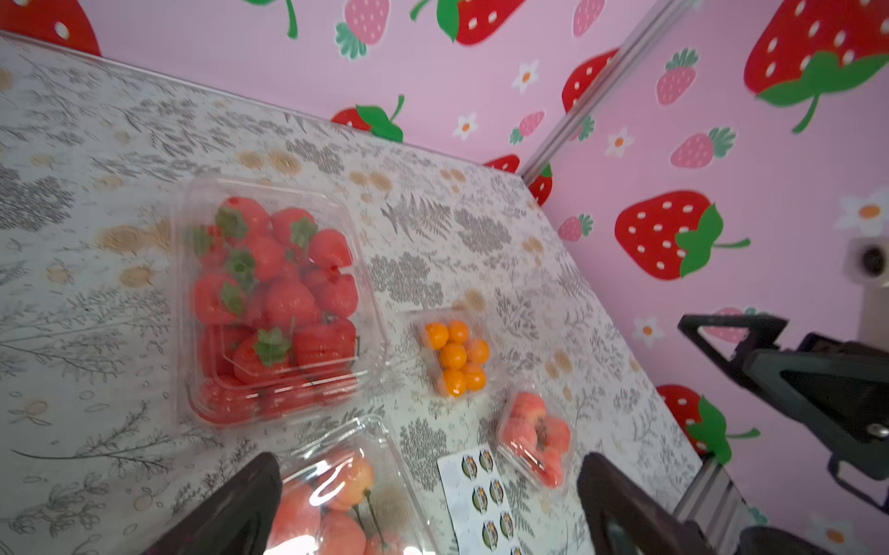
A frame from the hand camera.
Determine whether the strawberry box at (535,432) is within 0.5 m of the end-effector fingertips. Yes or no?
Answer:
Yes.
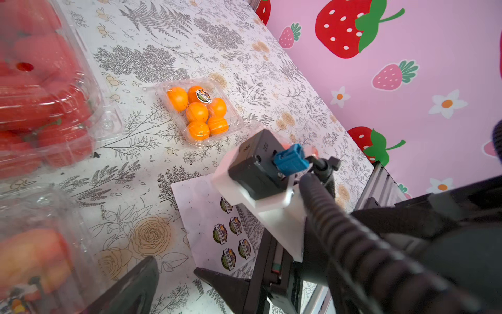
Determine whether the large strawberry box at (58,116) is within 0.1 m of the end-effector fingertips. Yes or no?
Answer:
No.
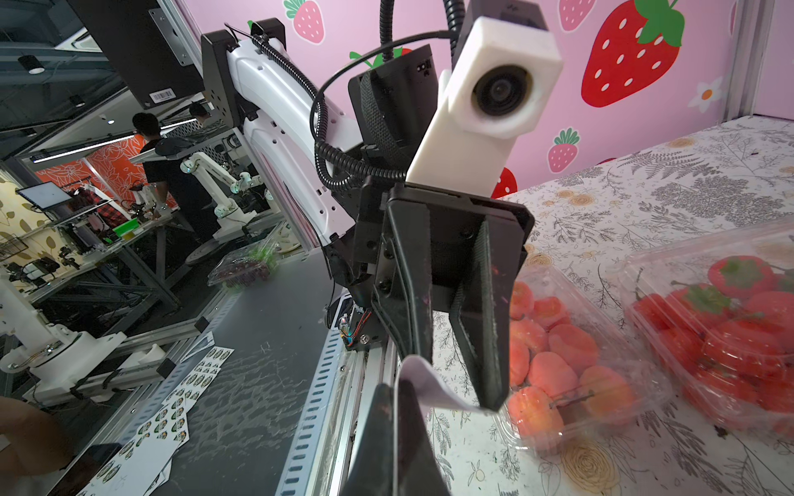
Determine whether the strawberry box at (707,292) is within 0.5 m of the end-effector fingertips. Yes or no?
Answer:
Yes.
